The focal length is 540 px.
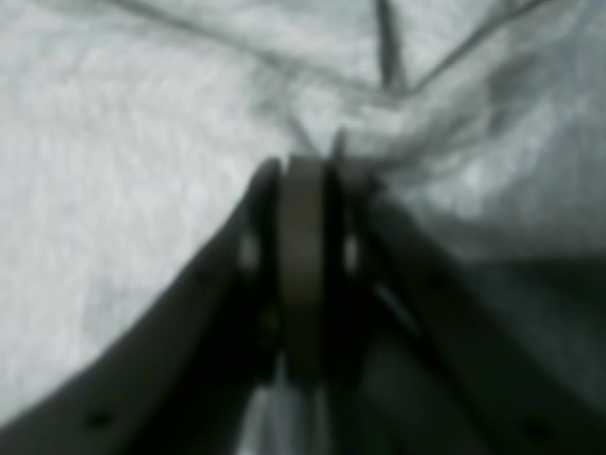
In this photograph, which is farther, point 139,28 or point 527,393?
point 139,28

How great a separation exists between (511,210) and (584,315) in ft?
0.083

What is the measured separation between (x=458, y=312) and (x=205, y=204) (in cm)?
6.1

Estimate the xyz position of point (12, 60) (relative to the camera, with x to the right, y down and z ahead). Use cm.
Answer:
(-6.7, -3.9, 12.7)

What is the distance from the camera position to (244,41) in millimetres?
116

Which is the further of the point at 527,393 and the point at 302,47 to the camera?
the point at 302,47

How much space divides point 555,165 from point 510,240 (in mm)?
17

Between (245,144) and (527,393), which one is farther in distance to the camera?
(245,144)

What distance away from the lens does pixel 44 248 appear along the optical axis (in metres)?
0.121

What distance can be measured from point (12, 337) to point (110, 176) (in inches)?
1.71

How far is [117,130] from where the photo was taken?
120 millimetres

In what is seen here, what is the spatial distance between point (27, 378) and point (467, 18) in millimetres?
124

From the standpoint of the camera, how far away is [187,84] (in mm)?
119

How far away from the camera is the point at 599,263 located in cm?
10.5

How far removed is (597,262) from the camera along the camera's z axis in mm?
105

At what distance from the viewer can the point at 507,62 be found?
109 mm

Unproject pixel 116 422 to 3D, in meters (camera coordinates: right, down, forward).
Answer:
(-0.020, 0.021, 0.057)

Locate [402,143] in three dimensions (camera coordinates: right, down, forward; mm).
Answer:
(21, -17, 111)

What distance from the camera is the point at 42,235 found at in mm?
121

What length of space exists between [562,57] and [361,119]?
0.043m

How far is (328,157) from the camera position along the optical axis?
11.2 cm
